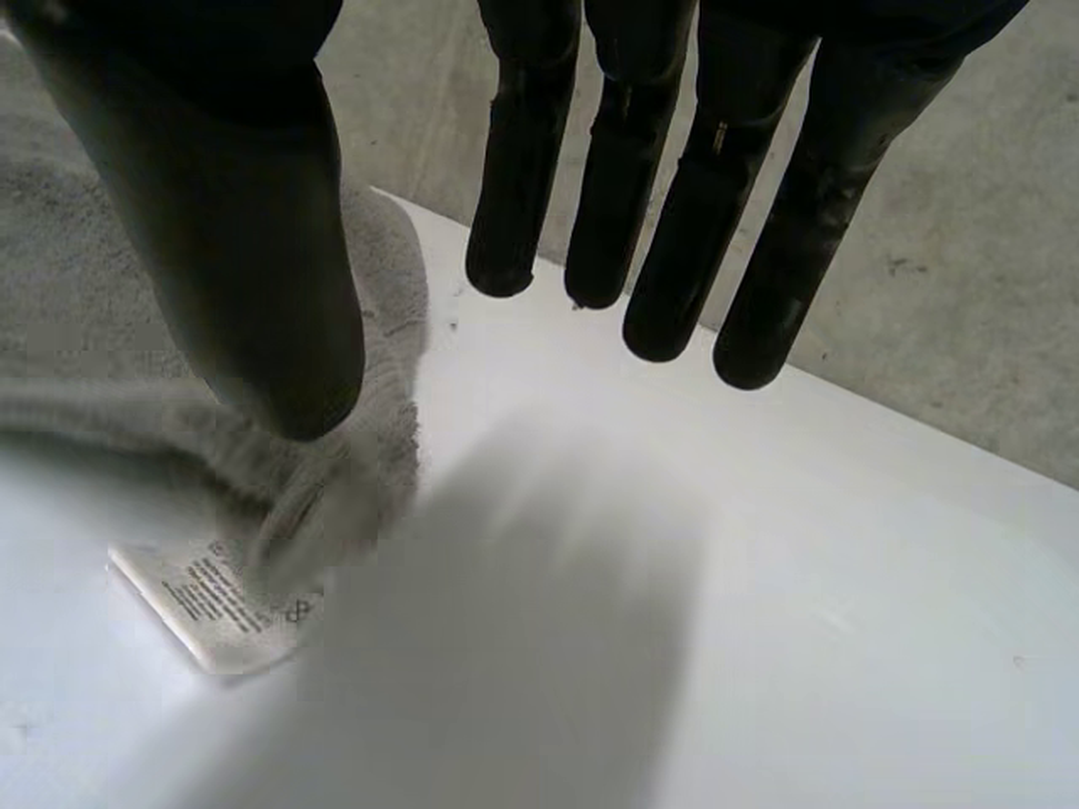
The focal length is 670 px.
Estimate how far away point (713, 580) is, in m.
0.227
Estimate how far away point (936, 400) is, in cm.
53.8
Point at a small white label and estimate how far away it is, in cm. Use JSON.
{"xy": [189, 585], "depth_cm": 15.5}
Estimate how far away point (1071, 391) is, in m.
0.507
